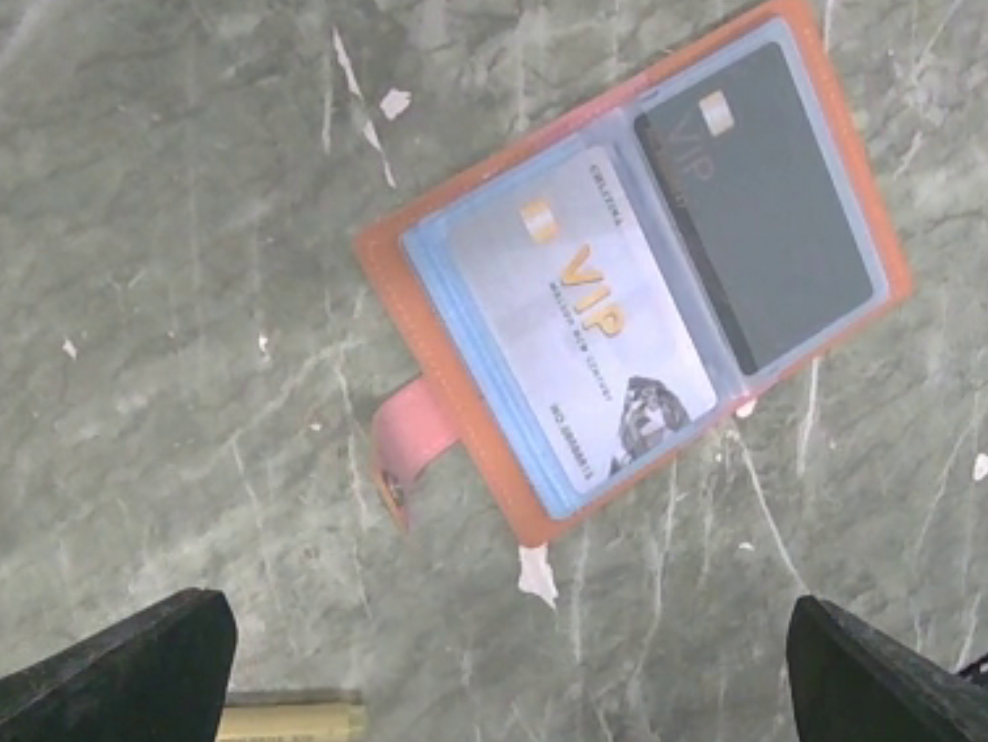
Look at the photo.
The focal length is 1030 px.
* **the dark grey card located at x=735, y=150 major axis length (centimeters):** 8
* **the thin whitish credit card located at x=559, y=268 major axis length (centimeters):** 9
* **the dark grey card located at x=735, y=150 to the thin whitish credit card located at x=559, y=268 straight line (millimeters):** 67
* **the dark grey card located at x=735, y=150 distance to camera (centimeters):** 31
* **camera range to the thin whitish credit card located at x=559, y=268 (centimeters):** 29
